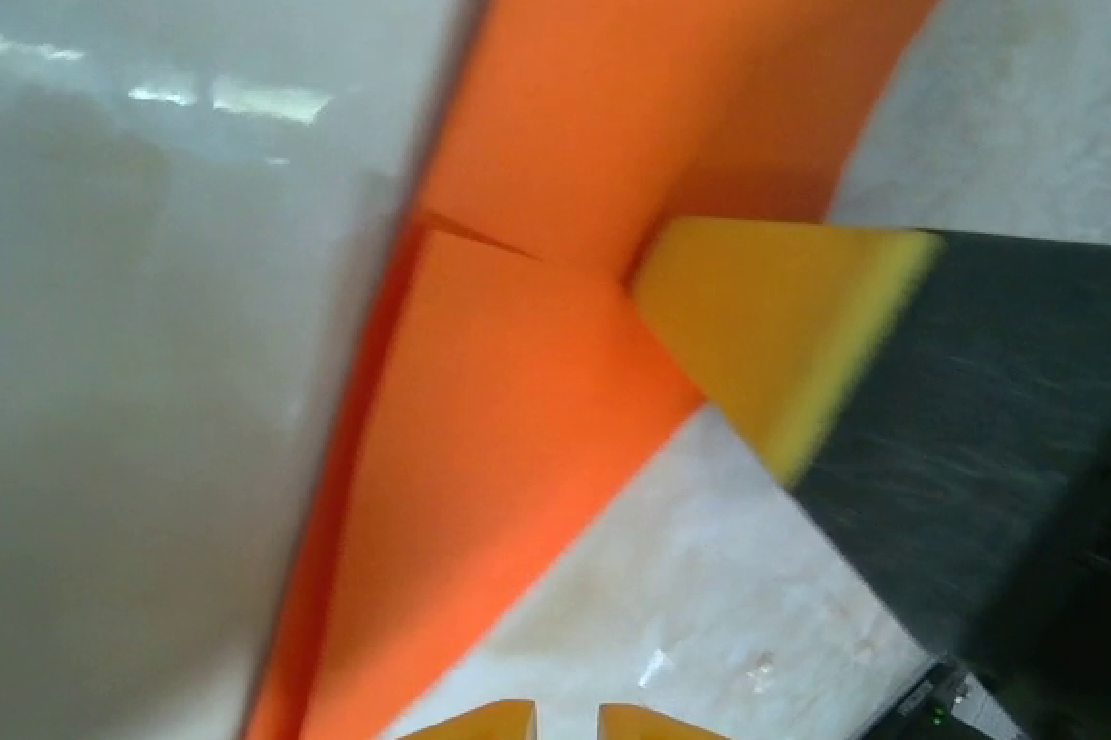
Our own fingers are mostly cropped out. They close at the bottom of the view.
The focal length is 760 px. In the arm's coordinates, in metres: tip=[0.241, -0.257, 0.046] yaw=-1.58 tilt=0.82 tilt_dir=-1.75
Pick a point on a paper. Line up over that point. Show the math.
Paper: at (518, 416)
Where the gripper would land: (415, 612)
Offset right in the picture ≈ 0.022 m
Offset up in the picture ≈ 0.024 m
Picture right, in the arm's axes = (cos(yaw), sin(yaw)) = (cos(-1.58), sin(-1.58)) = (-0.009, -1.000)
Picture up, in the arm's axes = (-sin(yaw), cos(yaw)) = (1.000, -0.009)
Move = offset right × picture right + offset up × picture up = 0.022 × (-0.009, -1.000) + 0.024 × (1.000, -0.009) = (0.024, -0.022) m
New position = tip + move = (0.241, -0.257) + (0.024, -0.022) = (0.265, -0.279) m
Length of the move = √(0.024² + (-0.022)²) = 0.033 m
Lined up already (within 0.02 m)? 0.033 ≥ 0.02, so no
